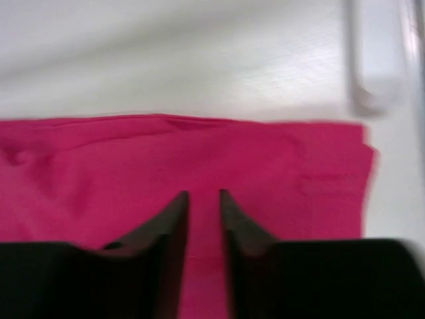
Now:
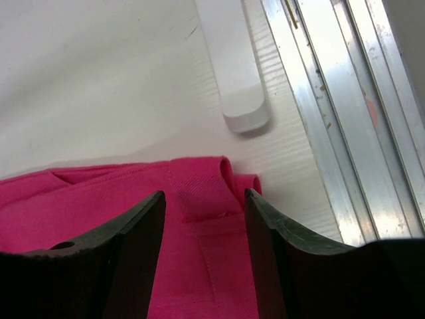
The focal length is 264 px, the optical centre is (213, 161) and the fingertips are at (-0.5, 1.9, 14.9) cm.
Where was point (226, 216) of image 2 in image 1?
[349, 178]
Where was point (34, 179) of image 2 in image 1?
[138, 121]
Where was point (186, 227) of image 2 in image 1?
[302, 183]
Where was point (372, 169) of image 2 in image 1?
out of view
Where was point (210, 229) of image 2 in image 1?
[327, 188]
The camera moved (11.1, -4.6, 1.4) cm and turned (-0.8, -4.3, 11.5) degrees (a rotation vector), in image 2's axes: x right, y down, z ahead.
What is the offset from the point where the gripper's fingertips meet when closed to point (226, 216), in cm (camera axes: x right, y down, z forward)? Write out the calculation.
Match in image 1: (349, 178)
Lens distortion: small
With the camera's turn undone = (349, 178) rotated by (0.8, 4.3, -11.5) degrees = (375, 144)
Disparity in x = 375 - 226 = 149 px
Pixels from centre = 375 - 213 = 162 px
Depth = (focal length * move right - pixels from centre * move ahead) / disparity = (264 * 11.1 - 162 * 1.4) / 149 = (2930.4 - 226.8) / 149 = 2703.6 / 149 = 18.1 cm
Right of the camera = (x - centre x) * depth / focal length = (226 - 213) * 18.1 / 264 = 0.9 cm
Down from the camera = (y - centre y) * depth / focal length = (216 - 161) * 18.1 / 264 = 3.8 cm
Offset = (right, down, depth) - fingertips = (0.9, 3.8, 18.1) - (-0.5, 1.9, 14.9) = (1.4, 1.9, 3.2) cm
If I closed now, would that point be between the fingertips? no
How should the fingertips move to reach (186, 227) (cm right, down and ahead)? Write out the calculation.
Match in image 1: (302, 183)
Lens distortion: small
With the camera's turn undone = (302, 183) rotated by (0.8, 4.3, -11.5) degrees = (327, 159)
Disparity in x = 327 - 186 = 141 px
Pixels from centre = 327 - 213 = 114 px
Depth = (focal length * move right - pixels from centre * move ahead) / disparity = (264 * 11.1 - 114 * 1.4) / 141 = (2930.4 - 159.6) / 141 = 2770.8 / 141 = 19.7 cm
Right of the camera = (x - centre x) * depth / focal length = (186 - 213) * 19.7 / 264 = -2.0 cm
Down from the camera = (y - centre y) * depth / focal length = (227 - 161) * 19.7 / 264 = 4.9 cm
Offset = (right, down, depth) - fingertips = (-2.0, 4.9, 19.7) - (-0.5, 1.9, 14.9) = (-1.5, 3.0, 4.8) cm
If I closed now, would that point be between the fingertips? no
